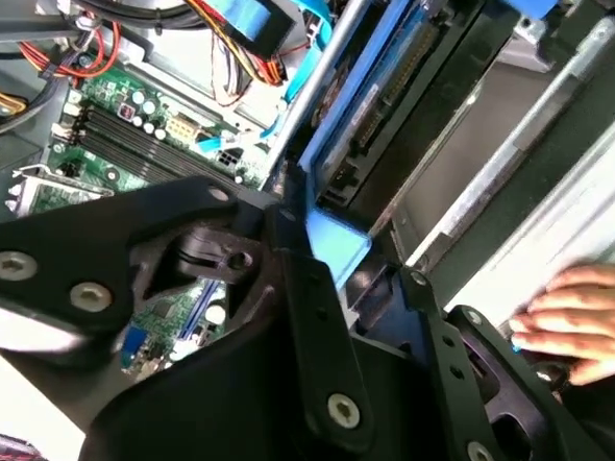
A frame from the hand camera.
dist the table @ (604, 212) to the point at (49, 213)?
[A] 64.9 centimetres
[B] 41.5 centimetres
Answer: [B] 41.5 centimetres
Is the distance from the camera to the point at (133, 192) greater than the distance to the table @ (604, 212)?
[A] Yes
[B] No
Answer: [B] No
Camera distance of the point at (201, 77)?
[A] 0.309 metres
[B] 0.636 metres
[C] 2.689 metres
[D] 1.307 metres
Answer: [A] 0.309 metres
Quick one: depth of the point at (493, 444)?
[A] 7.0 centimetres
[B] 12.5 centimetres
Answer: [A] 7.0 centimetres
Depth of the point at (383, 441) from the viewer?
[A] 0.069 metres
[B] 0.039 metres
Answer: [A] 0.069 metres
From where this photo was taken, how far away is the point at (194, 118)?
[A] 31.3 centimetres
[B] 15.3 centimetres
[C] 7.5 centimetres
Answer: [A] 31.3 centimetres
